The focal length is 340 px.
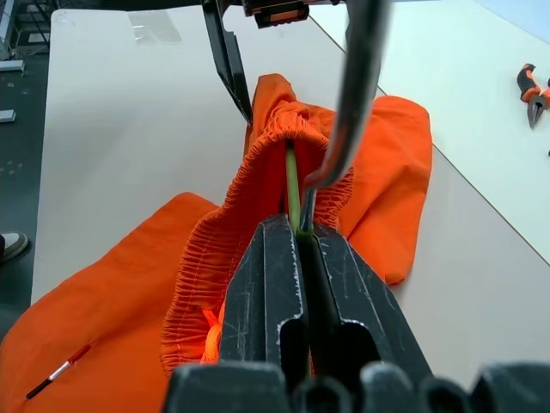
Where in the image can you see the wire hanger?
(292,181)

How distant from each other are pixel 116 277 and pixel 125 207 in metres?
0.070

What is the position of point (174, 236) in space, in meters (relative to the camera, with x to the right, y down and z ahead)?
(-0.068, 0.024, 0.242)

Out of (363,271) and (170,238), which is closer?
(363,271)

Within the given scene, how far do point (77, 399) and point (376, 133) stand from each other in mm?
307

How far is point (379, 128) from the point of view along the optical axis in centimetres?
33.2

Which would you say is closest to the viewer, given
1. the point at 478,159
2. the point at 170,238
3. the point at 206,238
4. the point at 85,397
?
the point at 206,238

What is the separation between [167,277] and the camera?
0.728 ft

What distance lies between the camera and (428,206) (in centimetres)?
31.1

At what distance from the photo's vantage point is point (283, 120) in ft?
0.374

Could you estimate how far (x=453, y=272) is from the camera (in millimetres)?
266

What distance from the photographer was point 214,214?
12.2 cm

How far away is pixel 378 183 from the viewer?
28.4 cm

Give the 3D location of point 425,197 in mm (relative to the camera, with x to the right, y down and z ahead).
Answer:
(146, -5, 319)

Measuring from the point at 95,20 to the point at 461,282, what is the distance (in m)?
0.561

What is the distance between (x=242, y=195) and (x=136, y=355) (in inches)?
5.37

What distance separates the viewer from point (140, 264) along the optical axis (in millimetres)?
228

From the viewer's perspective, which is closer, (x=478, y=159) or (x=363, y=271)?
(x=363, y=271)
